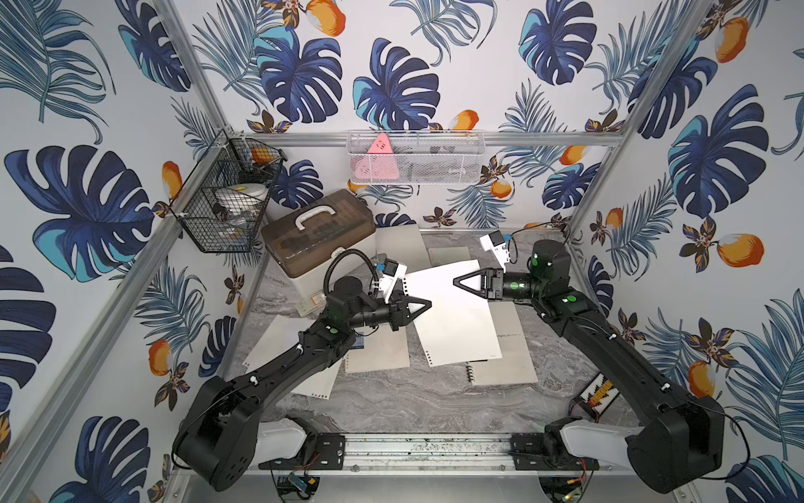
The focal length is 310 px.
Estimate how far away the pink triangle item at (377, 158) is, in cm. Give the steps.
True span ≈ 12.3 cm
Edges: (377, 136), (377, 180)
Span in the image = 180 - 136 = 44 px
Depth = focal length * true span / span in the image = 310 * 12.3 / 44 = 86.7 cm
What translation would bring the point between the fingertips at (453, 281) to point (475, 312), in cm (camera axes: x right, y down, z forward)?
4.7, 6.8, -0.6
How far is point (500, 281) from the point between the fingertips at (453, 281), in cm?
10.7
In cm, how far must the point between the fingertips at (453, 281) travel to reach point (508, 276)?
11.6
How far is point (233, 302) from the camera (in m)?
1.02
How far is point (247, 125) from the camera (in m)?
0.93
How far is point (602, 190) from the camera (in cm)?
107.8
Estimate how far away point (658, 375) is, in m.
0.45
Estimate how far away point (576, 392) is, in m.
0.85
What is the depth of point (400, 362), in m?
0.90
